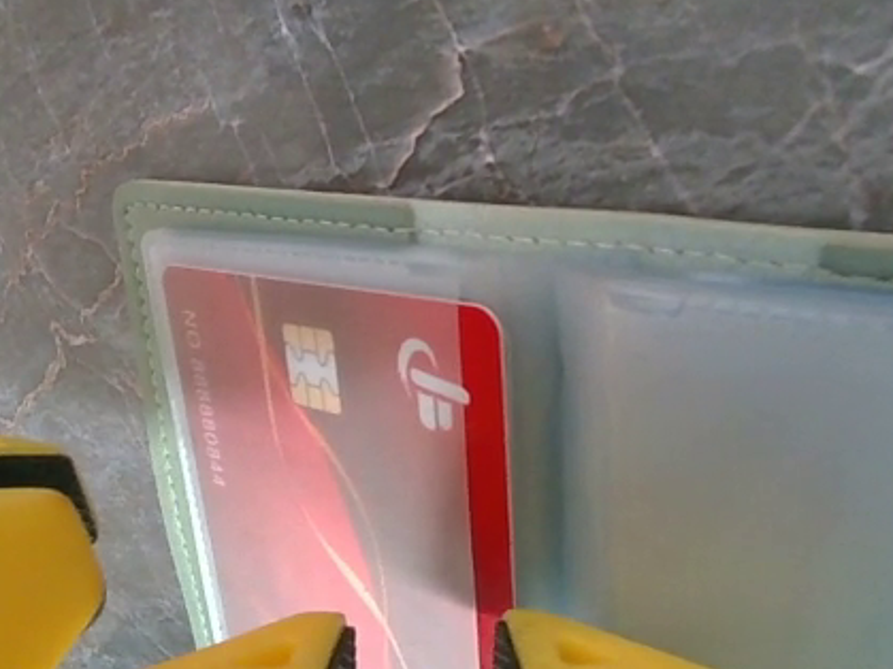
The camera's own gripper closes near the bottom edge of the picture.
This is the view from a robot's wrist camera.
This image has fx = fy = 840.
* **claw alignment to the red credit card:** Left: 1.0cm and up: 2.0cm.
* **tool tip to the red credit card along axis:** 1.8cm.
